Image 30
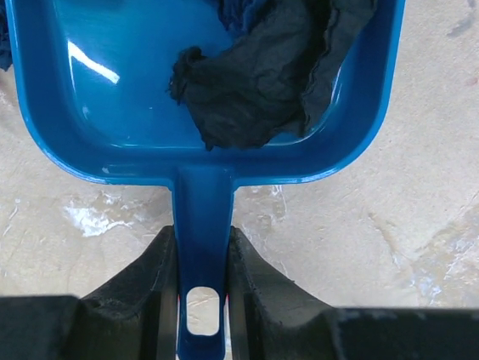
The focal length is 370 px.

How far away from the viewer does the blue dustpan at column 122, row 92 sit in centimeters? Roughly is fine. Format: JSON {"result_cm": 13}
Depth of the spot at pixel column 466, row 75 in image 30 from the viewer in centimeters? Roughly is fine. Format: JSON {"result_cm": 20}
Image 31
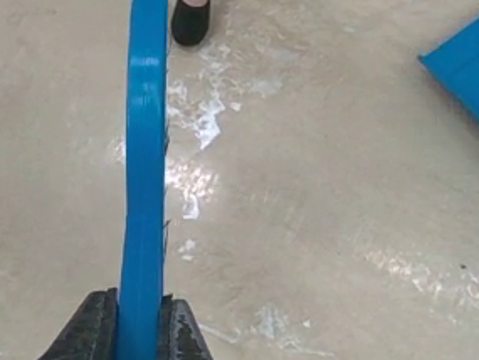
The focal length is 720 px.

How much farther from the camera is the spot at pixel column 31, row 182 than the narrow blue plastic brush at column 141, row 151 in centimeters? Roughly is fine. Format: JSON {"result_cm": 24}
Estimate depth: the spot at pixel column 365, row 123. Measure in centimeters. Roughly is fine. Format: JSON {"result_cm": 38}
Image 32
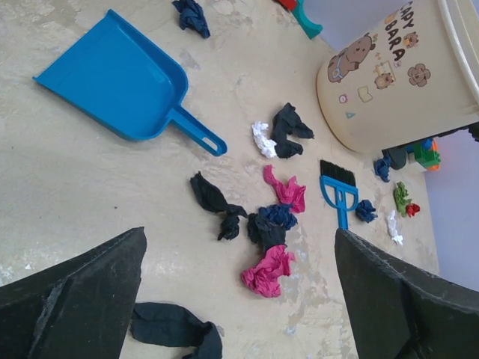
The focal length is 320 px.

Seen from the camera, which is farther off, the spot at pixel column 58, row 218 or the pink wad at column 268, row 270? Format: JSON {"result": "pink wad at column 268, row 270"}
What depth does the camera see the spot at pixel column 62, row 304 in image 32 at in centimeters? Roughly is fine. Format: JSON {"result_cm": 8}
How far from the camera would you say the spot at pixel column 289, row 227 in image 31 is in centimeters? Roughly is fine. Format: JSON {"result_cm": 37}
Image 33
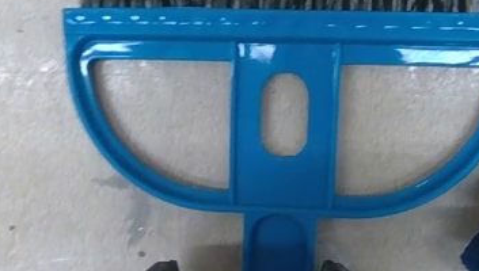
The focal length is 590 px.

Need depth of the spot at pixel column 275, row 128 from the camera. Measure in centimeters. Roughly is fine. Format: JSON {"result_cm": 15}
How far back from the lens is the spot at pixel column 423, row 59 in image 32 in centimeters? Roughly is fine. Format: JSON {"result_cm": 44}
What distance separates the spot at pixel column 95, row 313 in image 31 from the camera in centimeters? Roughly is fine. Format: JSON {"result_cm": 13}
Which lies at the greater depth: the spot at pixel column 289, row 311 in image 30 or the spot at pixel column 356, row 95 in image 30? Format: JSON {"result": "spot at pixel column 356, row 95 in image 30"}
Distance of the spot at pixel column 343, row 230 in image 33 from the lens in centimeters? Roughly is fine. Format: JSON {"result_cm": 15}
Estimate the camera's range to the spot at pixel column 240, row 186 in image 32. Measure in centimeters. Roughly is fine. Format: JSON {"result_cm": 42}
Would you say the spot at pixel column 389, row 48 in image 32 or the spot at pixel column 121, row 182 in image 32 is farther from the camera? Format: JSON {"result": "spot at pixel column 389, row 48 in image 32"}
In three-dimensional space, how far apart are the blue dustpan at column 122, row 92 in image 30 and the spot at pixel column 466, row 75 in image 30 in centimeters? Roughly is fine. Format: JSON {"result_cm": 17}
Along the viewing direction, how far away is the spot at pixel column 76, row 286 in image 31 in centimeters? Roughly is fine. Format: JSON {"result_cm": 37}
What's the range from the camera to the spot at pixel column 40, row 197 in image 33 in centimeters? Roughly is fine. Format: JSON {"result_cm": 16}
